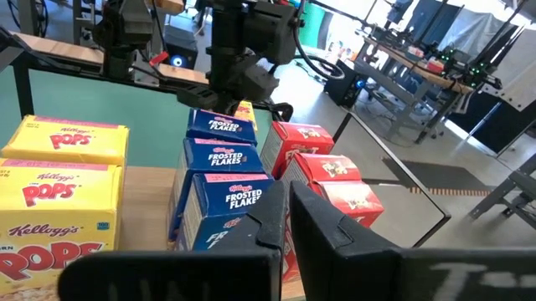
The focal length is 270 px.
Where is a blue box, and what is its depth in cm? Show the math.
Position in the image: (211, 125)
Edges: (188, 122), (254, 130)
Span in the image = sqrt((254 - 188)**2 + (130 - 122)**2) = 66 px
Real span ~ 6.9 cm
Depth = focal length * real span / span in the image = 270 * 6.9 / 66 = 28.2 cm
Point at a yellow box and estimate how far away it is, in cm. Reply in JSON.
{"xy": [48, 139], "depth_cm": 18.6}
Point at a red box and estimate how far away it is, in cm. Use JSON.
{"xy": [293, 138], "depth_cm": 31.7}
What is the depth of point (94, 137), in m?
0.202
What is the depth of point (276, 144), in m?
0.325
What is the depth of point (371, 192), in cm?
27.8
